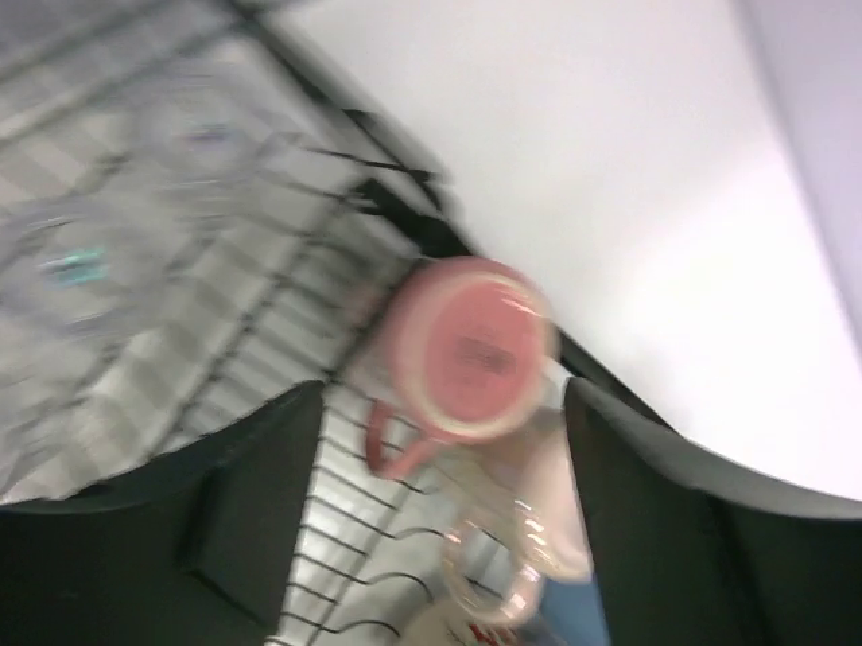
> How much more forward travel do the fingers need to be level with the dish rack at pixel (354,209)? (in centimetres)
About 20.2 centimetres along the axis.
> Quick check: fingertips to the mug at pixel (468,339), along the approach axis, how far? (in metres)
The mug at pixel (468,339) is 0.070 metres ahead.
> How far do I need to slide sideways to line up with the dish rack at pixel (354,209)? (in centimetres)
Maybe 5.8 centimetres left.
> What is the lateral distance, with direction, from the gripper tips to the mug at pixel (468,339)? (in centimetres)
1.2 centimetres right to line up with the mug at pixel (468,339).
